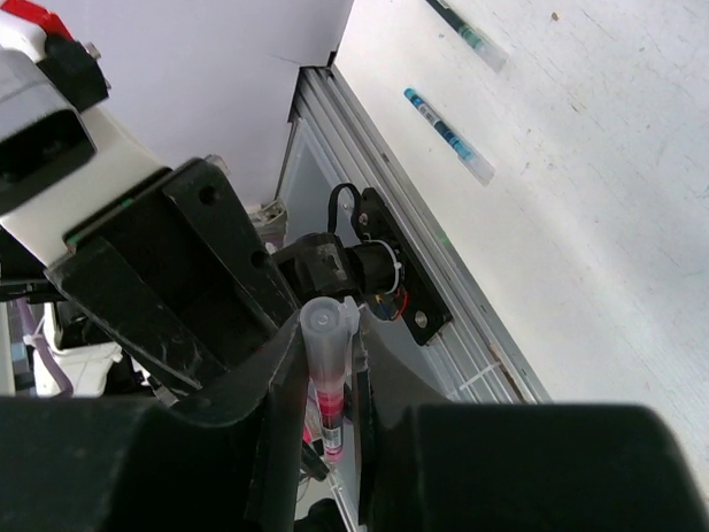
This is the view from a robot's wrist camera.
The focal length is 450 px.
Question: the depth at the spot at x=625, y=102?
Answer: Roughly 0.29 meters.

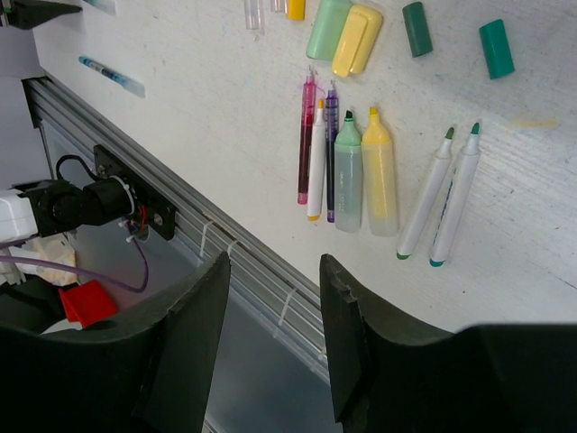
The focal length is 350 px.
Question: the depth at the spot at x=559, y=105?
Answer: Roughly 0.20 meters.

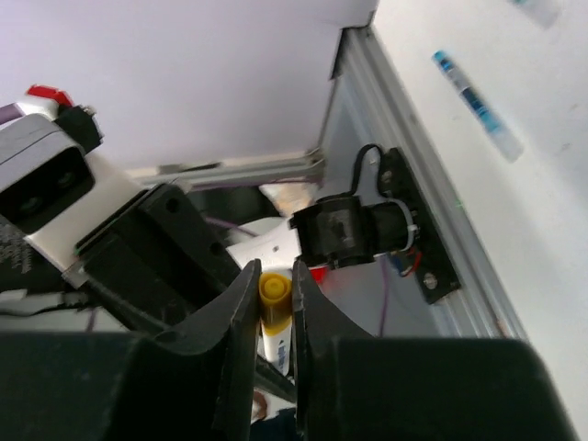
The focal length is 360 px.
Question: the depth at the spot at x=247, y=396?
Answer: Roughly 0.09 meters.

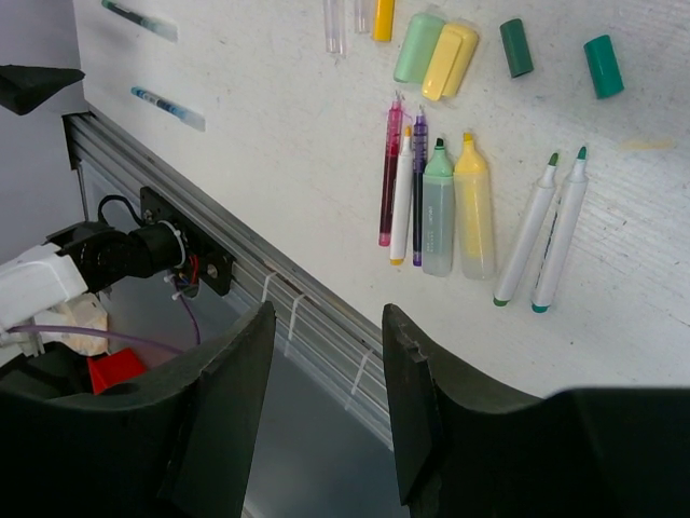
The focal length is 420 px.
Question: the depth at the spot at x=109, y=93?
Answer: Roughly 0.58 meters.

